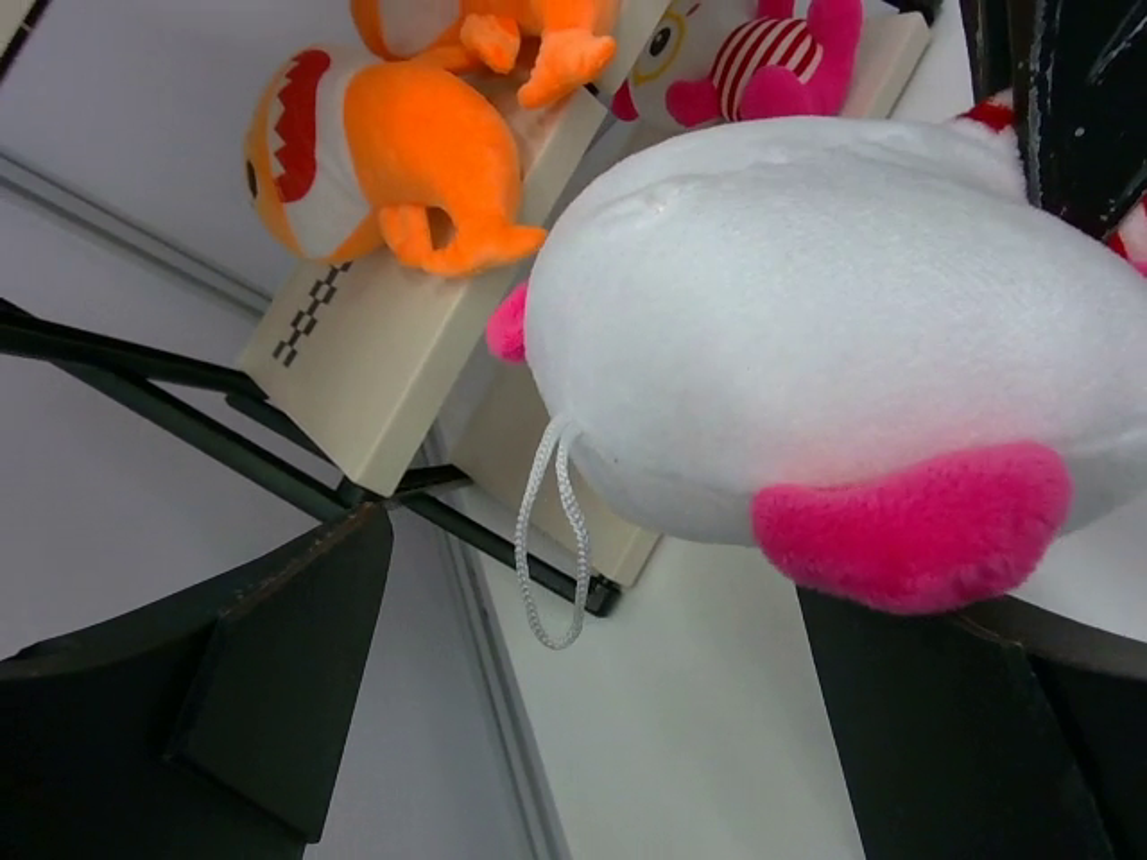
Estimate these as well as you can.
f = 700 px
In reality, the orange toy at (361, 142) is 0.089 m wide.
